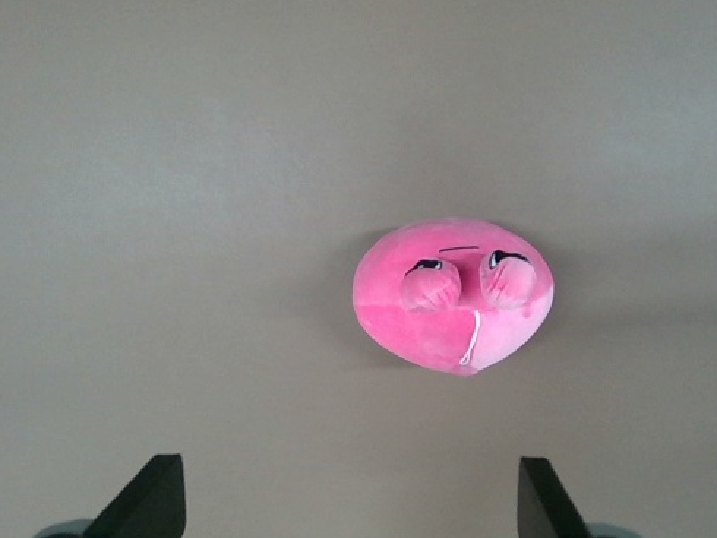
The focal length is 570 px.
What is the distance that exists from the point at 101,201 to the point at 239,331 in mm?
205

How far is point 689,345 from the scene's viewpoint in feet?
2.02

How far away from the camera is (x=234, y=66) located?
23.89 inches

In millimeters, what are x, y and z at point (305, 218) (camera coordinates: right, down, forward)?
(-57, -55, 621)

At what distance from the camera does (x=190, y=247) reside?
63.1 cm

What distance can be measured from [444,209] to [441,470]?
29.8 cm

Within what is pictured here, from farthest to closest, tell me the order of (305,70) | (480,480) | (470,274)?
(480,480) > (305,70) > (470,274)

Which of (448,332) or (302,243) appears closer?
(448,332)

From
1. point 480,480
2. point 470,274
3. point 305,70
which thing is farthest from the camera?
point 480,480

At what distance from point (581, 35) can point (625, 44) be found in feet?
0.16

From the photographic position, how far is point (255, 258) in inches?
24.75

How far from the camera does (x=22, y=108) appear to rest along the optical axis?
2.043 feet

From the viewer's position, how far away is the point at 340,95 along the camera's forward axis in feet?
1.99

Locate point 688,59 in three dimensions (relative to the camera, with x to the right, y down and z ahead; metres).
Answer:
(0.349, -0.223, 0.582)

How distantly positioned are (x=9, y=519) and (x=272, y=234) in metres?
0.46

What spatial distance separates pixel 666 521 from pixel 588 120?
472mm

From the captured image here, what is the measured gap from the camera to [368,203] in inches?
24.27

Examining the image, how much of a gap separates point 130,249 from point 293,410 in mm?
253

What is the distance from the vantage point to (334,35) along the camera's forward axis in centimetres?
59.8

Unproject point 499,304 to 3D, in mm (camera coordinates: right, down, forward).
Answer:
(114, 29, 451)

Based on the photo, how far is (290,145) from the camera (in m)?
0.61

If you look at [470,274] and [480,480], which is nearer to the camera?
[470,274]

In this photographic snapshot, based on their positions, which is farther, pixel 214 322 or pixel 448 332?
pixel 214 322
